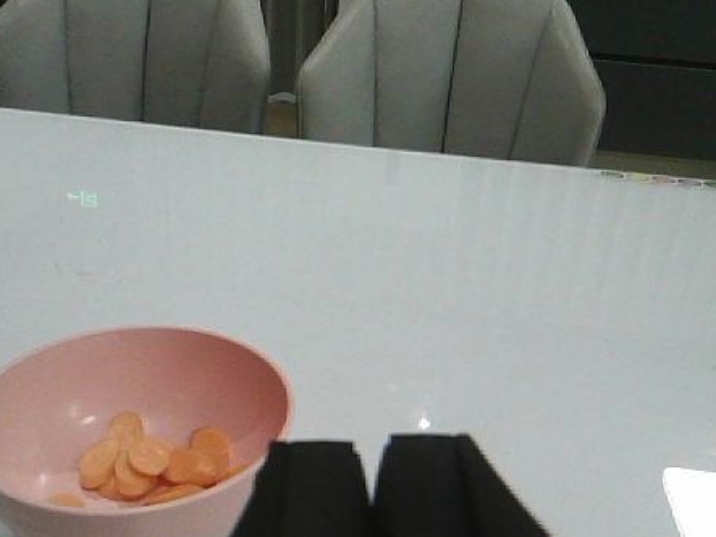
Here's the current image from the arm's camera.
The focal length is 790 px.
Measured at the fingertips, my distance to the bowl @ (46, 408) is 0.288 m.
